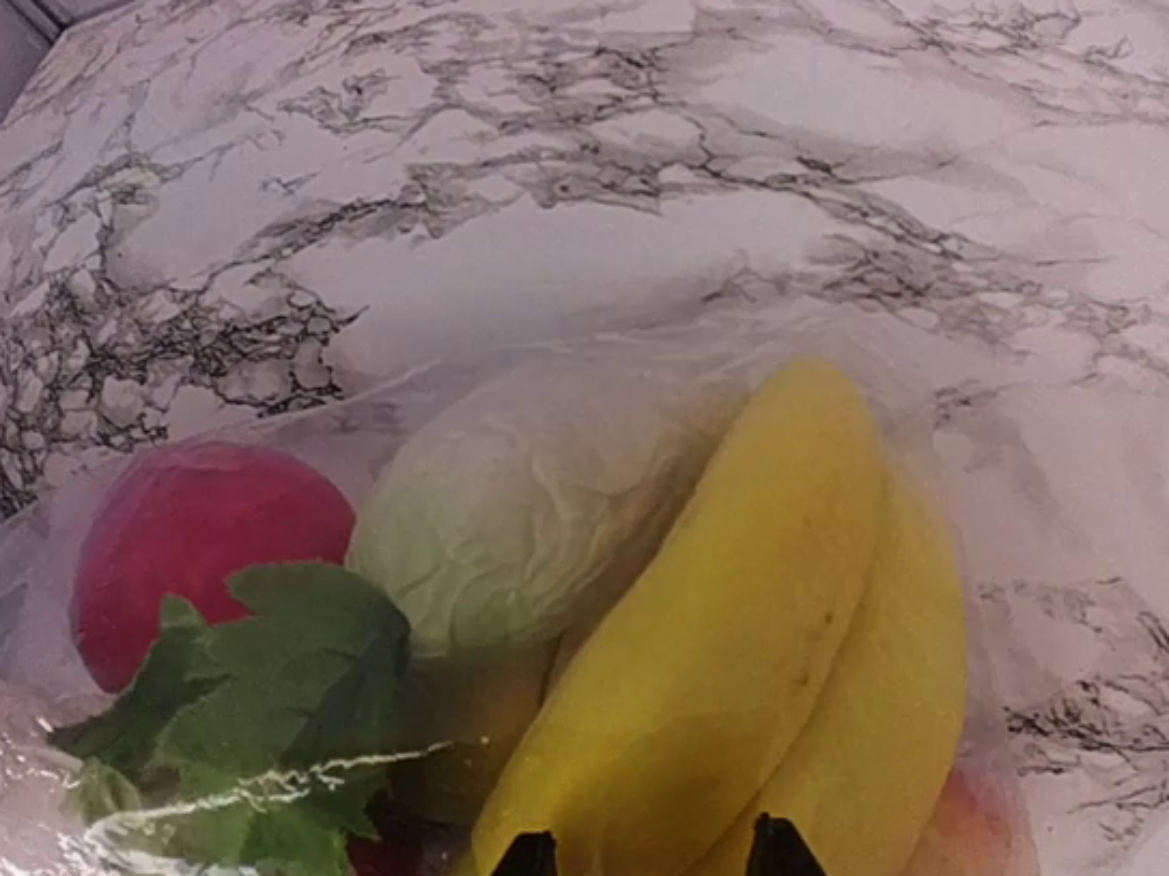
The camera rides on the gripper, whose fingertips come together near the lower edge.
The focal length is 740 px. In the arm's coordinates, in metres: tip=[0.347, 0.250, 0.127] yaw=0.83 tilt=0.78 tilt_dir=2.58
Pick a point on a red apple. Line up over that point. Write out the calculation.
Red apple: at (194, 513)
Going straight down, the gripper lands at: (665, 839)
Offset right in the picture ≈ -0.104 m
Offset up in the picture ≈ 0.058 m
Picture right, in the arm's axes = (cos(yaw), sin(yaw)) = (cos(0.83), sin(0.83)) = (0.675, 0.738)
Picture up, in the arm's axes = (-sin(yaw), cos(yaw)) = (-0.738, 0.675)
Move = offset right × picture right + offset up × picture up = -0.104 × (0.675, 0.738) + 0.058 × (-0.738, 0.675) = (-0.113, -0.038) m
Target = tip + move = (0.347, 0.250) + (-0.113, -0.038) = (0.234, 0.212) m
Distance to move = √((-0.113)² + (-0.038)²) = 0.119 m
Lined up before moving (within 0.02 m)? 0.119 ≥ 0.02, so no
